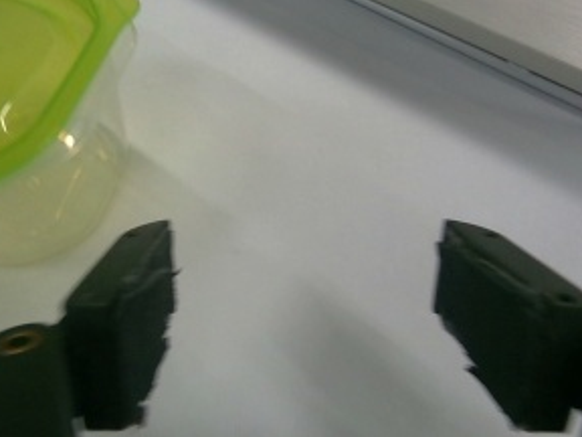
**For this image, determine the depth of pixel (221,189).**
0.170 m

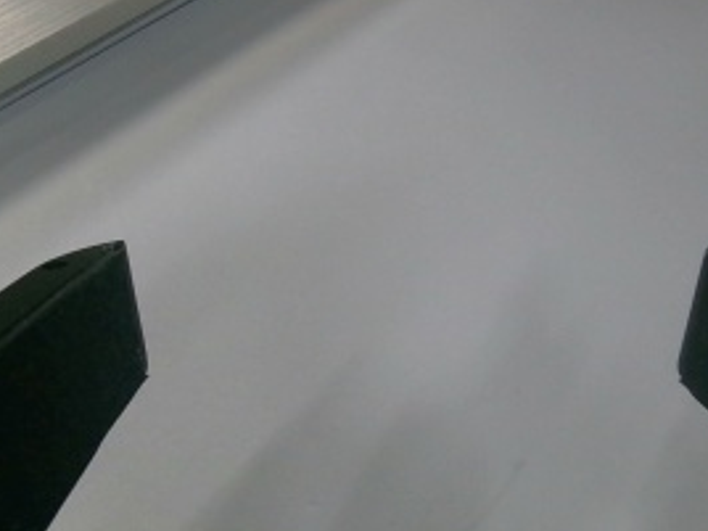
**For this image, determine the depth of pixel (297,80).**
0.209 m

